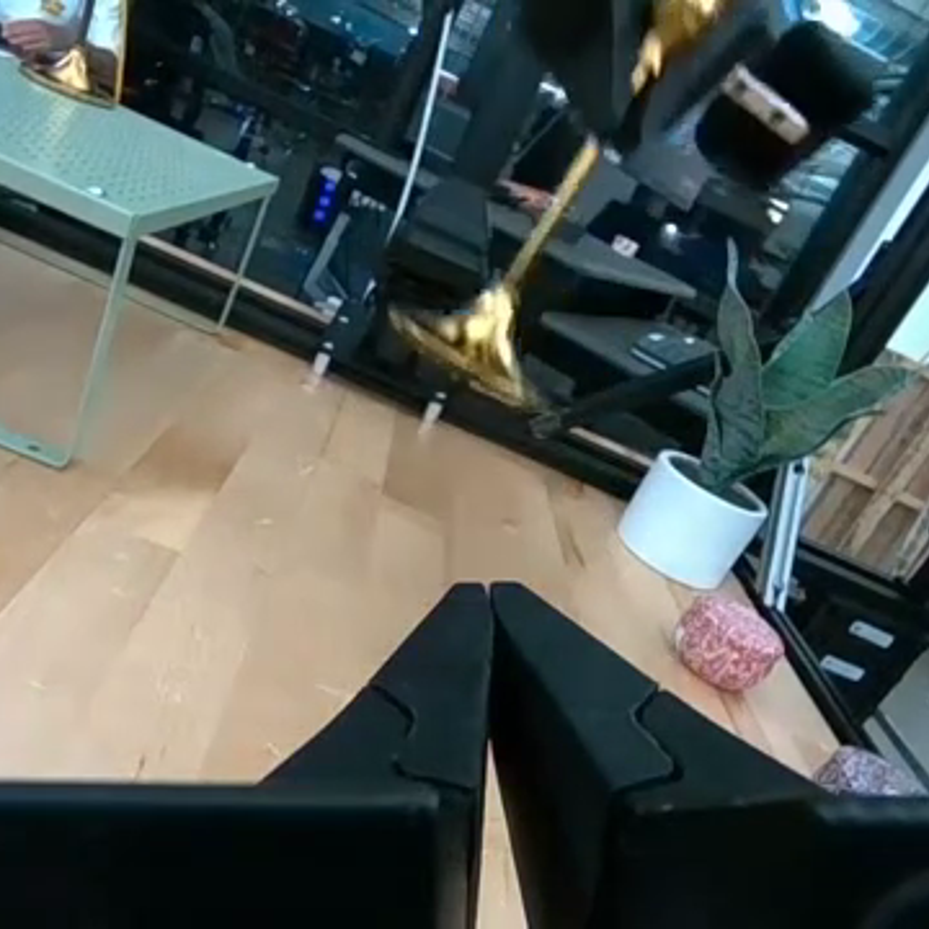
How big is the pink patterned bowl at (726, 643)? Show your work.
True size ≈ 6.0 cm
Edge pixels: (688, 614), (768, 675)
Size in the image = √((768 - 688)² + (675 - 614)²) = 101 px
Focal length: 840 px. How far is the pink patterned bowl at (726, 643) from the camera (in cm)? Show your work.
Depth = focal length · true size / size in the image = 840 · 6.0 / 101 = 49.9 cm
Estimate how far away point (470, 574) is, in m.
0.515
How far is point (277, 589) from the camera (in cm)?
41.3
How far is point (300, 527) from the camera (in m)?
0.476
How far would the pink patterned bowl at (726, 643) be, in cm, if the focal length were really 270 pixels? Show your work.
Depth = focal length · true size / size in the image = 270 · 6.0 / 101 = 16.0 cm
